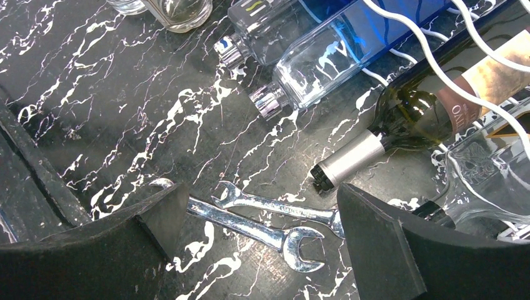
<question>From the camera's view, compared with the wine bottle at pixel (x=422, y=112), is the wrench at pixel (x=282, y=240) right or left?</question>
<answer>Left.</answer>
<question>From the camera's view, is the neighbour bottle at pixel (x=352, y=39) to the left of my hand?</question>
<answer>No.</answer>
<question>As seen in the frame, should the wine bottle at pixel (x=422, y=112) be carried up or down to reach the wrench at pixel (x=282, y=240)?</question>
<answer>Down.</answer>
